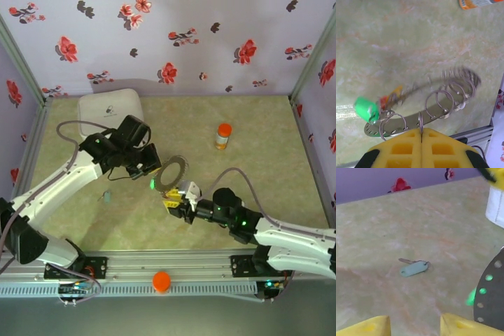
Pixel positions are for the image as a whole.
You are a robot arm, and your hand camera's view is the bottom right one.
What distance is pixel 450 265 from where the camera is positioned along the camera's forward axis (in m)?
0.403

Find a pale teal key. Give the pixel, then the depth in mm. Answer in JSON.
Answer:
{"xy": [415, 267], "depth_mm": 397}

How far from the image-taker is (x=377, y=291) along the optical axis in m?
0.359

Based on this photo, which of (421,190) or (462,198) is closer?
(462,198)

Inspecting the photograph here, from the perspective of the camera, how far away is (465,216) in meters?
0.532

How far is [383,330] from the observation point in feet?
0.260

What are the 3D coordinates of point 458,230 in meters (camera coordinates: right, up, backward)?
(0.081, 0.045, -0.488)

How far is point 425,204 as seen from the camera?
1.898 ft

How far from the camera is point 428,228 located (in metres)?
0.492

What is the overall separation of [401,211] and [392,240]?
117mm

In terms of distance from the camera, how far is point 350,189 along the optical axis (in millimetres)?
668

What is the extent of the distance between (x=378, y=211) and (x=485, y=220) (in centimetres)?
24.9

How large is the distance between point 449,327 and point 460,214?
481 mm

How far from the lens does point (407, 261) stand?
0.411m

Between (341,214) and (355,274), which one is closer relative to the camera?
(355,274)

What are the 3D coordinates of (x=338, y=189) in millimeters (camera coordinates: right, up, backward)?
(-235, 181, -653)

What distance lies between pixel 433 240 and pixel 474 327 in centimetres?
38.3
